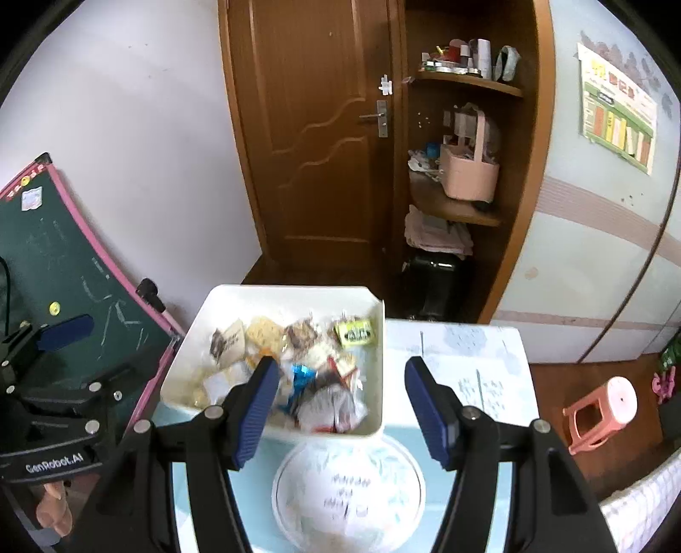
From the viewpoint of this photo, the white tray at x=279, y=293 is 44.4 centimetres away.
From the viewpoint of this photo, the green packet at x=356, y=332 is 42.0 centimetres away.
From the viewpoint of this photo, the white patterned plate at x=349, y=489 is 27.1 centimetres away.
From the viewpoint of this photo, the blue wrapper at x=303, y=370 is 34.2 centimetres away.
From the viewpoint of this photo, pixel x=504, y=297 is 79.9 centimetres away.
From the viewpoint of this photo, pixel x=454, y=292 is 111.9 centimetres away.
